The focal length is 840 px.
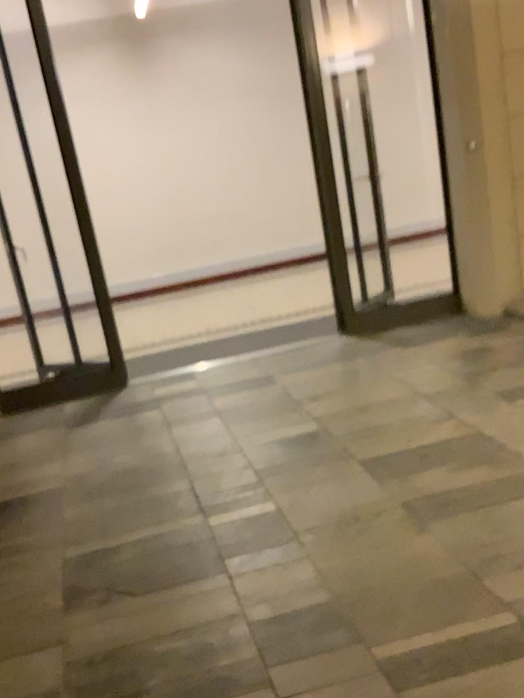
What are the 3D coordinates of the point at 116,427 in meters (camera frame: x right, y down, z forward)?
(-0.85, 0.46, 4.87)

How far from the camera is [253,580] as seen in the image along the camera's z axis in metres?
2.94

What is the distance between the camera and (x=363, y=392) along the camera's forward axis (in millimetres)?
4748

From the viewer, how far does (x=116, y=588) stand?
3036 millimetres

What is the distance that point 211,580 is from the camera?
9.81ft

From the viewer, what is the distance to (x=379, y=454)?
3.85m

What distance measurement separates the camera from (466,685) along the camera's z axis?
7.26 feet

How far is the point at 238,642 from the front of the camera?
257 cm

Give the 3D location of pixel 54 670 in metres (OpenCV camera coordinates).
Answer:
(-0.65, 1.01, 2.58)

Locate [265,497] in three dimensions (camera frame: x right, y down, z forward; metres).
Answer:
(0.02, 0.64, 3.61)

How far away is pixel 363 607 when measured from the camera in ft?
8.70

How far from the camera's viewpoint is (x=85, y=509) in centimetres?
379
